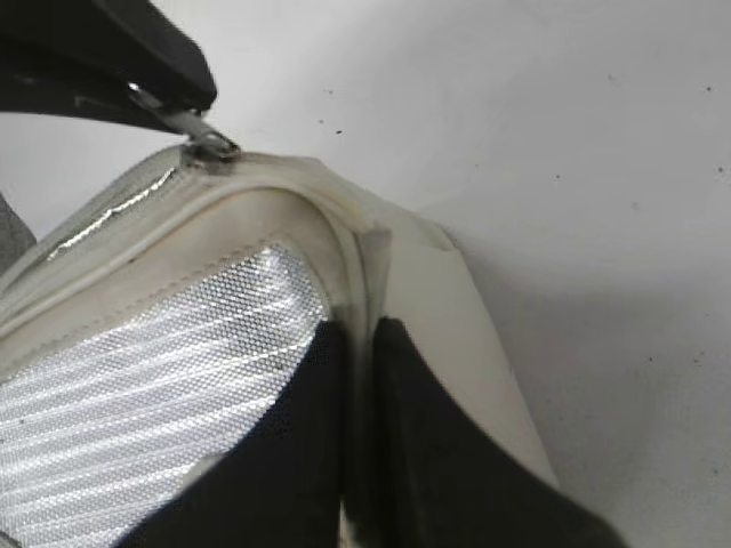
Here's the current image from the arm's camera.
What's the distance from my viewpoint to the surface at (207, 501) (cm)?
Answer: About 6 centimetres.
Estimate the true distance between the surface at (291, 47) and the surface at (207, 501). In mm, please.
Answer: About 235 millimetres.
